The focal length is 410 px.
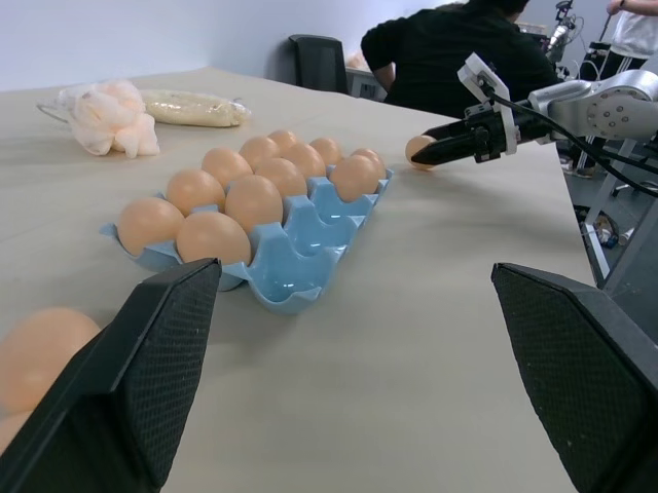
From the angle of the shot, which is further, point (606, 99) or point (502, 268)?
point (606, 99)

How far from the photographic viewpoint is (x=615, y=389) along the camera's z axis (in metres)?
0.061

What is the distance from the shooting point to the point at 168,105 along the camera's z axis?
0.556m

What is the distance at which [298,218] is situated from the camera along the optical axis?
28.4 centimetres

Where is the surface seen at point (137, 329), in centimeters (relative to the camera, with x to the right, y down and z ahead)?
(-3.0, 1.3, 6.5)

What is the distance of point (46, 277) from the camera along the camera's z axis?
0.249 meters

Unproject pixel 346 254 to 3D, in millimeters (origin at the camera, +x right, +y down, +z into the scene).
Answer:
(17, 6, 319)

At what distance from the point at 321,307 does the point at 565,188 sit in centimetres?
42.3

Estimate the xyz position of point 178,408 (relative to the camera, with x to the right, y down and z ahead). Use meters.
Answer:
(-0.027, 0.030, 0.076)

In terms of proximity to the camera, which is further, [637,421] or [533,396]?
[533,396]

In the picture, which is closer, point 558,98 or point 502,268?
point 502,268

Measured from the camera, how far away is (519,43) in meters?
1.018

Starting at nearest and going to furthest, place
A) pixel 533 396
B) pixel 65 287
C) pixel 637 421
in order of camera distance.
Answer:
pixel 637 421
pixel 533 396
pixel 65 287

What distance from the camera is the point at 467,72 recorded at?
1.470 ft

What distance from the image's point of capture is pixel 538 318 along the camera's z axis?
0.082m

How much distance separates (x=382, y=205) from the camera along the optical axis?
40.3 centimetres

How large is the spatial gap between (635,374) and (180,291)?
3.00 inches

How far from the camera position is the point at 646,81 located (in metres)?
0.381

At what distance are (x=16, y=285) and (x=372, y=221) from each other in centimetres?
26.8

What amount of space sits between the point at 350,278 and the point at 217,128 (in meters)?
0.381

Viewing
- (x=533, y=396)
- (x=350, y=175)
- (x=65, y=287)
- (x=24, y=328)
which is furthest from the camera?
(x=350, y=175)

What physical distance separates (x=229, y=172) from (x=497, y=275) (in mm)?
256

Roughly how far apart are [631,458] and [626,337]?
0.058ft
